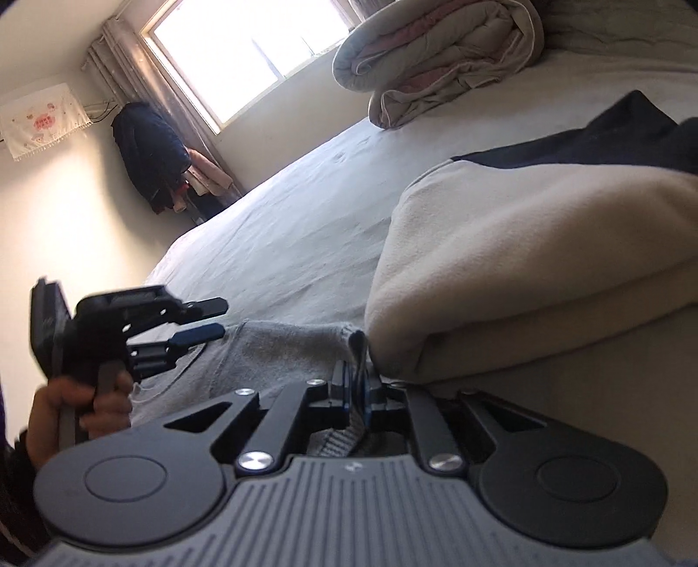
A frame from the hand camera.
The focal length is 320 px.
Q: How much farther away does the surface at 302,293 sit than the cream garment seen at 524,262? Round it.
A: 0.19 meters
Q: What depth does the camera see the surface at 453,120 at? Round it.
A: 0.45 meters
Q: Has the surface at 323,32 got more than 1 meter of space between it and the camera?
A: Yes
